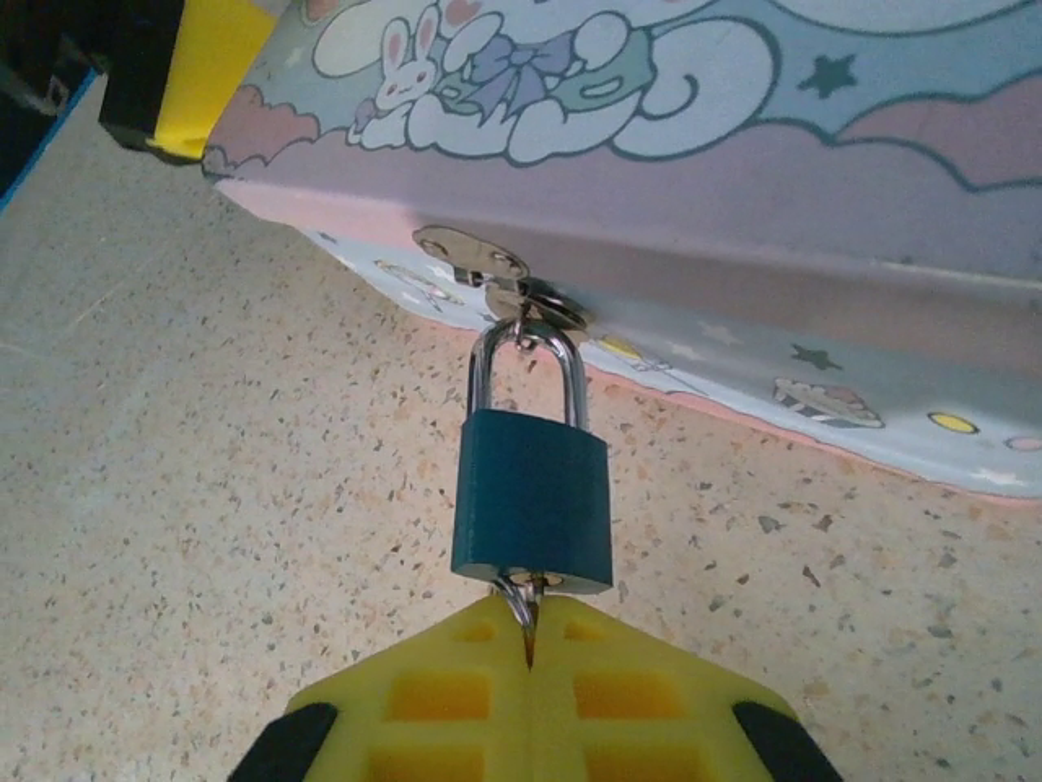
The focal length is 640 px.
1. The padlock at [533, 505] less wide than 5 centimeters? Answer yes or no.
yes
